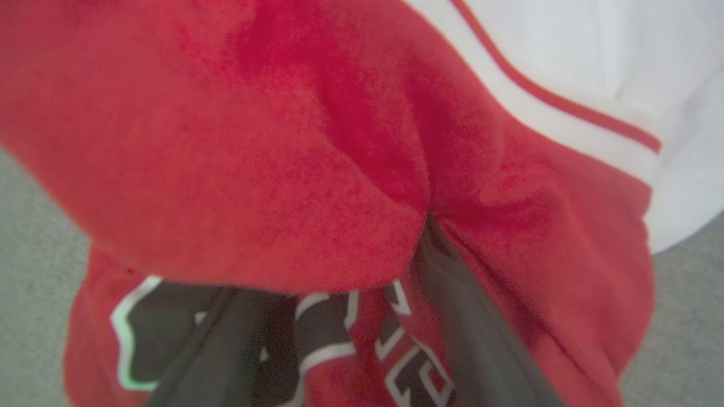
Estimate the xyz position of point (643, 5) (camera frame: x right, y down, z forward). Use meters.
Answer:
(0.088, -0.062, 0.083)

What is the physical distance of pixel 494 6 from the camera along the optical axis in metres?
0.088

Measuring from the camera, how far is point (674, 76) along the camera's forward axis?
3.28 inches

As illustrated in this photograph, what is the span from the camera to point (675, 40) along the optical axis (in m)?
0.084

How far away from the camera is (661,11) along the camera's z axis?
84 millimetres

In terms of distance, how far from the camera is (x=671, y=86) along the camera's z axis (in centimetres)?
8.4

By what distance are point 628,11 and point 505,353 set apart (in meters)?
0.107

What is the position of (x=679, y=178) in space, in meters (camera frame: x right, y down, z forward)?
(0.099, -0.008, 0.085)

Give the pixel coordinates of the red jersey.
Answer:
(285, 140)

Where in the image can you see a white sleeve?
(616, 79)

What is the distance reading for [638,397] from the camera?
0.095 meters

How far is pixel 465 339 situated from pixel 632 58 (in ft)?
0.328

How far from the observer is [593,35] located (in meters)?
0.087

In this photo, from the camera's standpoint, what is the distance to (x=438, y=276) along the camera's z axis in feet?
0.254

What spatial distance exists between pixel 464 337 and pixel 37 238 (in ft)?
0.441
